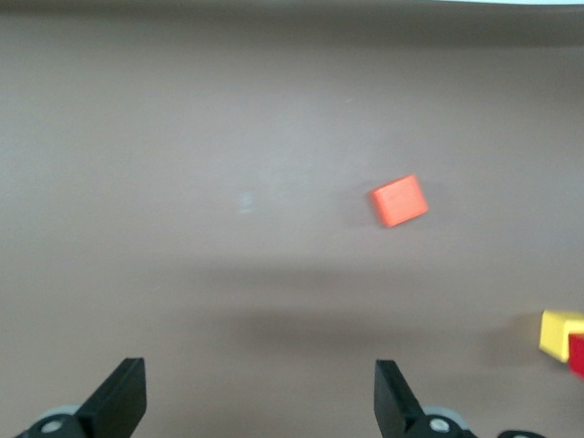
depth to the yellow cube near (562, 334) (m) = 0.488
pixel (444, 219) z distance from camera (m) = 0.517
pixel (116, 14) camera depth (m) = 0.506
distance from pixel (50, 155) to the yellow cube near (562, 334) (m) = 0.703
